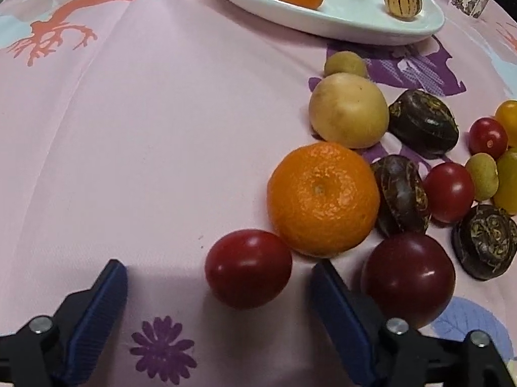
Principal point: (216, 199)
### position of the big orange mandarin wrt camera, x right, y down, z forward, units millimeters?
[37, 6, 107]

